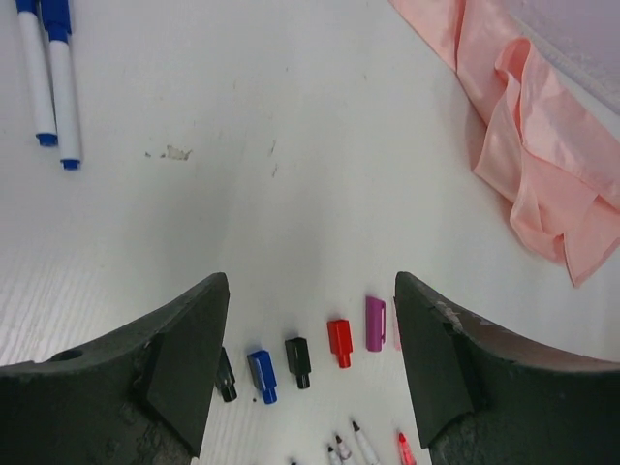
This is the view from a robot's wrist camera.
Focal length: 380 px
foreground pick, the spot at column 378, row 191 vs the spot at column 220, row 216: the spot at column 220, row 216
the spot at column 467, row 170 camera distance: 36.3 centimeters
the spot at column 439, row 335 camera range: 9.6 centimeters
